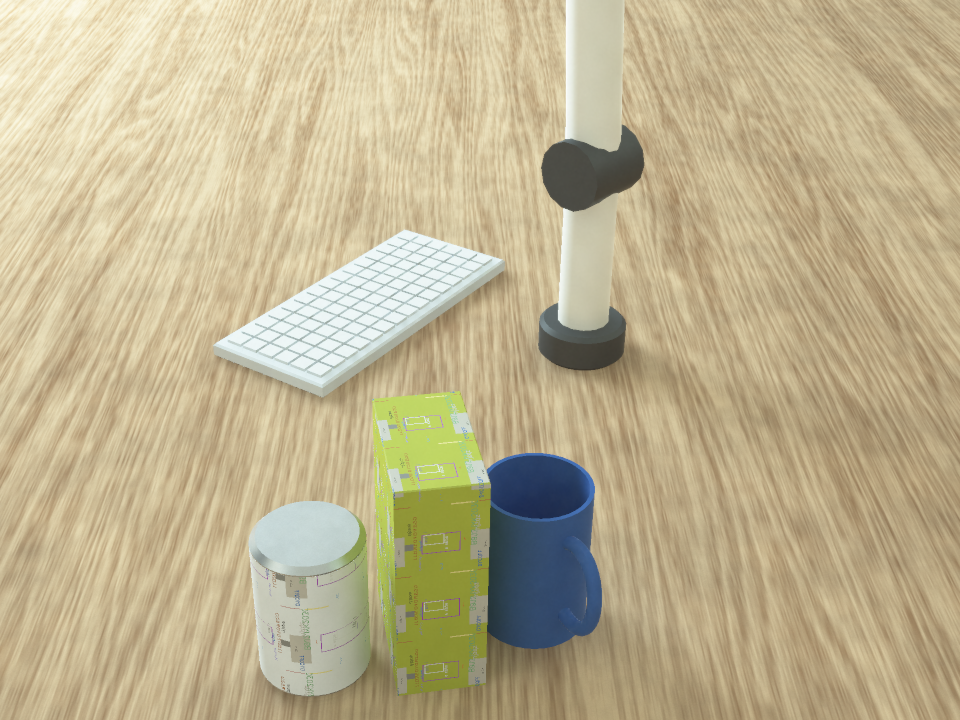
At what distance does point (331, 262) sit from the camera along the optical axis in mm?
1389

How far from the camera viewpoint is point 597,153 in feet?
3.63

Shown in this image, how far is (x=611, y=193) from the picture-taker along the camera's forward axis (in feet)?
3.72

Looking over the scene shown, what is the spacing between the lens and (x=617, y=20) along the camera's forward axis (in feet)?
3.50

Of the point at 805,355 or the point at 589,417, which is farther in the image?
the point at 805,355

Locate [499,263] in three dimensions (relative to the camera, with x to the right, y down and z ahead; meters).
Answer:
(0.020, -0.101, 1.365)

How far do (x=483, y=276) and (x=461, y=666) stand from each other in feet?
1.86

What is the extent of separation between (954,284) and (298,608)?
2.814 feet

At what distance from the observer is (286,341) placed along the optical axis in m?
1.21

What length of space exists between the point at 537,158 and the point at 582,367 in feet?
1.67

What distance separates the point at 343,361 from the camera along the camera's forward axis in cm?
118.8

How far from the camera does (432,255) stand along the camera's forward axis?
137.4 cm

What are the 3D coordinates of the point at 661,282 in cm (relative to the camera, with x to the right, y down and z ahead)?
(18.9, -8.1, 136.3)

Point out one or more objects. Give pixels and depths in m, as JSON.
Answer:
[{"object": "mug", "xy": [541, 552], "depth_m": 0.854}, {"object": "keyboard", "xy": [358, 312], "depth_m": 1.263}]

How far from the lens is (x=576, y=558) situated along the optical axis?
870mm

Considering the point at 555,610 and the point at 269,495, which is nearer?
the point at 555,610

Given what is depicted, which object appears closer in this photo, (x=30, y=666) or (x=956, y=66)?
(x=30, y=666)

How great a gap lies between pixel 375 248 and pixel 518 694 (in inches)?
25.21
